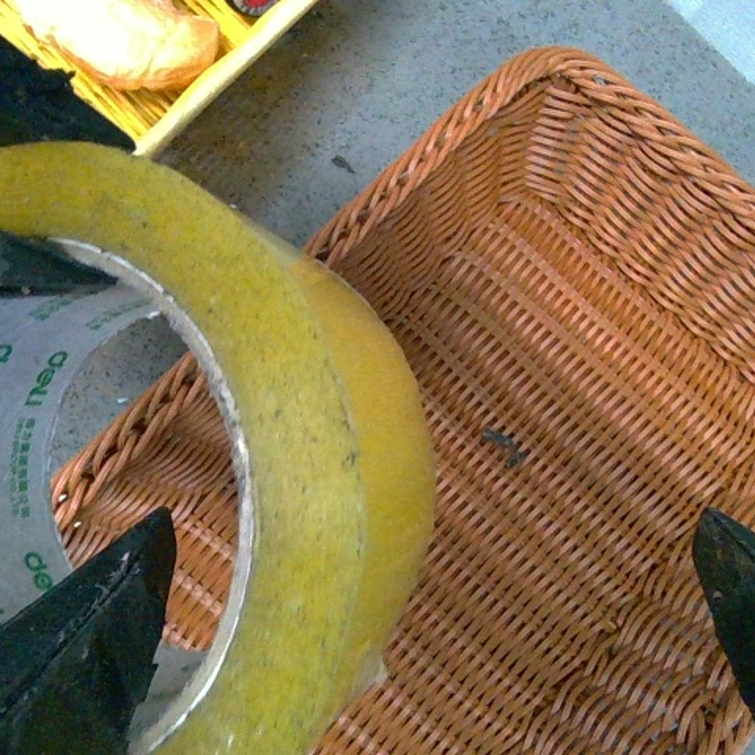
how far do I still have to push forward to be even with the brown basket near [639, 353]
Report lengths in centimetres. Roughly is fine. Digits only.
19

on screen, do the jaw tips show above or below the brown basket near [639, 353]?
below

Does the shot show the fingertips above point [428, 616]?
yes

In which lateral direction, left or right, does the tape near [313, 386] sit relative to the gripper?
left

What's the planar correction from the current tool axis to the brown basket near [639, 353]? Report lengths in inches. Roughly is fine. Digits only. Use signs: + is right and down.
[5, 3]

